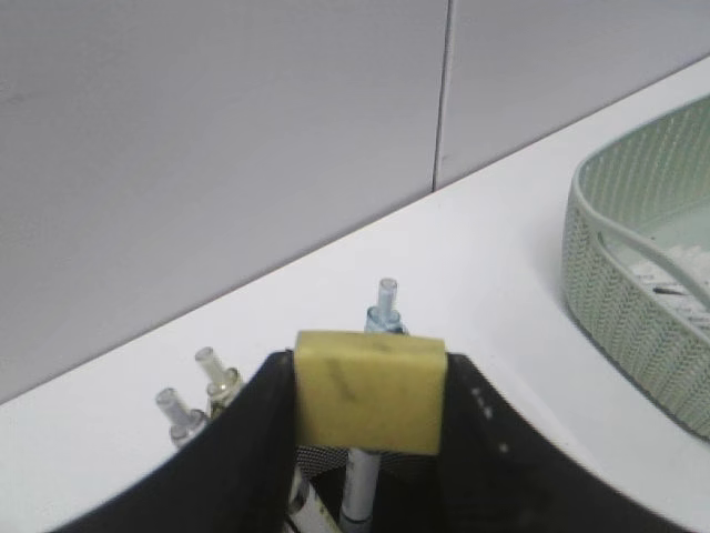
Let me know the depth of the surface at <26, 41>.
Estimated at 0.196 m.
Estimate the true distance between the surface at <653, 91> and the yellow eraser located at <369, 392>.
Roughly 0.454 m.
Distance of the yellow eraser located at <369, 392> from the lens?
It's about 0.110 m away.
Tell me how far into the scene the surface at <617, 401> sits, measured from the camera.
Estimated at 0.274 m.
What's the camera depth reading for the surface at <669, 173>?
Estimated at 0.322 m.
